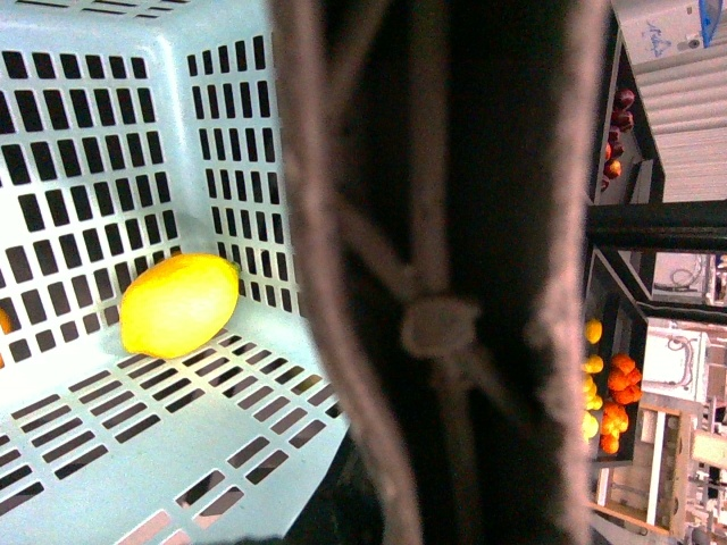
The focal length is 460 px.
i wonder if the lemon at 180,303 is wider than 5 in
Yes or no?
no
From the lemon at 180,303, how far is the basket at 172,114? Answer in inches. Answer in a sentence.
The direct distance between the lemon at 180,303 and the basket at 172,114 works out to 4.9 in.
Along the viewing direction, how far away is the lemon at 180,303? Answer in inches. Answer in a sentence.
In camera coordinates, the lemon at 180,303 has a depth of 11.5 in.
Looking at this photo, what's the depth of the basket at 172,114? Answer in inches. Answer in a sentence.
The basket at 172,114 sits 11.6 in from the camera.
